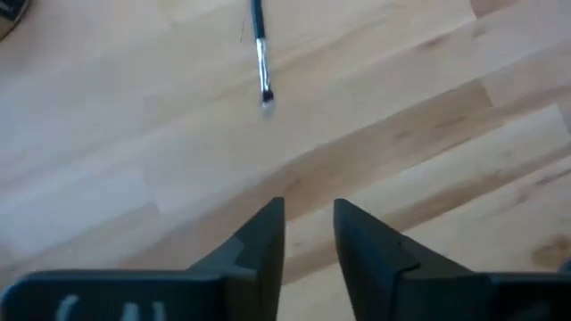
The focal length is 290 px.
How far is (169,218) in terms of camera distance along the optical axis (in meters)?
0.216

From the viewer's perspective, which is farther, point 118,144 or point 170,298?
point 118,144

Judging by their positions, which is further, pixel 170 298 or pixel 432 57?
pixel 432 57

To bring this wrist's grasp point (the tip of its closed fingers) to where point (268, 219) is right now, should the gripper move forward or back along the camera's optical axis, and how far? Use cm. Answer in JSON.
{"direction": "back", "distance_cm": 2.6}

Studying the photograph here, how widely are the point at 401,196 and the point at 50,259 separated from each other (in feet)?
0.879

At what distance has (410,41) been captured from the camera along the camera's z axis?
0.756 feet

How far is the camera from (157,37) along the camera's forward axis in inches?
8.63

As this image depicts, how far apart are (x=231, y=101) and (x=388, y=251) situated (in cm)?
18.1

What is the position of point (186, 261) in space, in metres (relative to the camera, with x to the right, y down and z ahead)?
(-0.076, 0.073, 0.216)

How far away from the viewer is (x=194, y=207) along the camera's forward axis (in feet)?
0.713

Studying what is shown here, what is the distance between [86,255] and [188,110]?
0.432ft

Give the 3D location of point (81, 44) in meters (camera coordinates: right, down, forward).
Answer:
(-0.155, -0.090, 0.216)

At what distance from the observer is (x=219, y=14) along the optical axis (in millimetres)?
222

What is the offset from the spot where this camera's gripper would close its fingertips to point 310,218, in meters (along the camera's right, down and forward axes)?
(0.008, 0.022, 0.112)

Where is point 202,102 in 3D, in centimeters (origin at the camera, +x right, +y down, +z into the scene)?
(-6.5, -4.7, 22.0)

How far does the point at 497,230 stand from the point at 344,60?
18.3cm

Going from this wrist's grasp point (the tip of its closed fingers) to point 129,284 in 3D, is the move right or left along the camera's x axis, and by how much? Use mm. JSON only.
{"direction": "left", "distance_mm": 29}

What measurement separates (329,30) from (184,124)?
135 mm

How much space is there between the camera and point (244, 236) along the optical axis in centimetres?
7.2

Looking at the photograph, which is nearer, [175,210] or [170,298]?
[170,298]

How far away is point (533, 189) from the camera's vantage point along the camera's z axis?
0.233 m

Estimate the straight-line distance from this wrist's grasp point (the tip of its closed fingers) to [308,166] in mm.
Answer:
115

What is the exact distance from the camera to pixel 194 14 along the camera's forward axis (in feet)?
0.726

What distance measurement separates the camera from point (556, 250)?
0.232 metres

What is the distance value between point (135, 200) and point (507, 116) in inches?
11.84
